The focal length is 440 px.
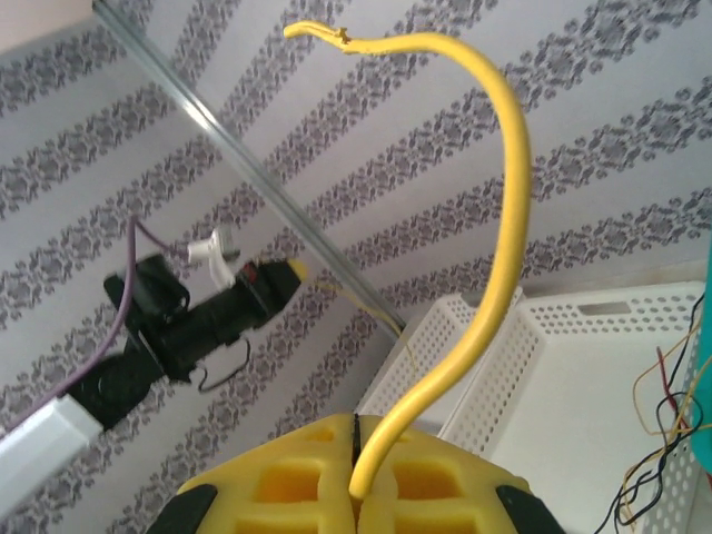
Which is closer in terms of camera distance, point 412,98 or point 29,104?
point 412,98

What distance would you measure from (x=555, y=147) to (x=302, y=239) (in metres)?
0.593

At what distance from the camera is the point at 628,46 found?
48.5 centimetres

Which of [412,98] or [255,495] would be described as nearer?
[255,495]

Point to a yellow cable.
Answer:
(505, 223)

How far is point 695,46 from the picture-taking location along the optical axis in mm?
455

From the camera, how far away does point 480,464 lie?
7.0cm

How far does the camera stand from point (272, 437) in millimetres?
890

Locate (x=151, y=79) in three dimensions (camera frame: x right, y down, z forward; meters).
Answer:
(-0.423, -0.398, 0.898)

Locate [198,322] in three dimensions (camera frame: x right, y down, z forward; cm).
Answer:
(-17.1, 5.5, 47.3)

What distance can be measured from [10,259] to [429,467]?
85.6 cm

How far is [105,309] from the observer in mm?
768

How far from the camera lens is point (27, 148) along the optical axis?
0.747 meters

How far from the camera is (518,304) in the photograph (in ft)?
2.194

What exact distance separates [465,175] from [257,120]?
443mm

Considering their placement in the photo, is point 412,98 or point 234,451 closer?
point 412,98

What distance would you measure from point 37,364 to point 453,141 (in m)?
0.753

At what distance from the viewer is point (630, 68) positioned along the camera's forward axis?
0.497 m
